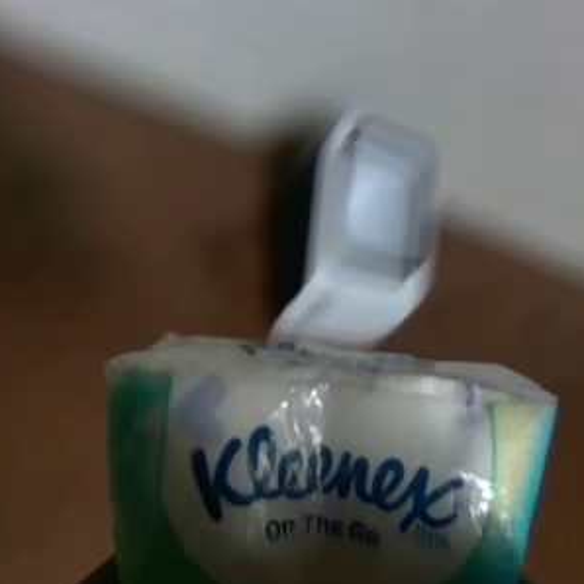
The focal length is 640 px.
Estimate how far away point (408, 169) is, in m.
0.404
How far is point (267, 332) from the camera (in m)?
0.413
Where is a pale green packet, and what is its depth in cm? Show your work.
Position in the image: (326, 471)
Edges: (116, 520), (530, 520)
Size in the image = 530 − 116 = 414 px
True size ≈ 5.0 cm
Distance from the camera = focal length × true size ÷ size in the image = 640 × 5.0 ÷ 414 = 7.7 cm
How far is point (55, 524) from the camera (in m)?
0.306
